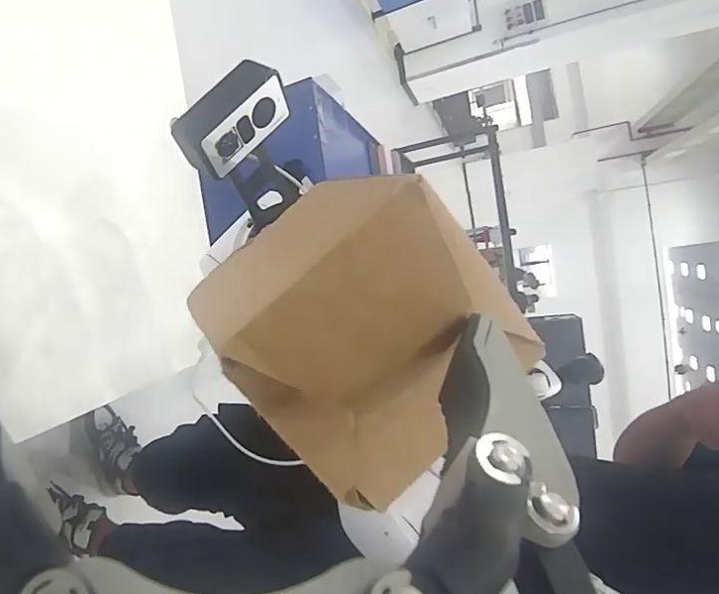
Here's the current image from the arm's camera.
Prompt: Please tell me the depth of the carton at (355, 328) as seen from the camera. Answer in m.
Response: around 0.14 meters

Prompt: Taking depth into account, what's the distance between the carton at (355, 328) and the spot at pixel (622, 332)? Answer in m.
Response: around 7.64 meters

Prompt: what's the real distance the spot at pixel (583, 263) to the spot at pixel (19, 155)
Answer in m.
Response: around 7.45 meters

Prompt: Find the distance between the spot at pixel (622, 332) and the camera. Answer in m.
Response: around 7.00 meters

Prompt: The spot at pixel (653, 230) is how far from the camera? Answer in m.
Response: around 6.96 meters

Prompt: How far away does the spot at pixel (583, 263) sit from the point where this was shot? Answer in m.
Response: around 7.09 meters

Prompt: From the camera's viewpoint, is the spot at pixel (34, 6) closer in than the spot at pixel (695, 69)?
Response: yes

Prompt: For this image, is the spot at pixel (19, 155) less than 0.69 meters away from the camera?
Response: yes

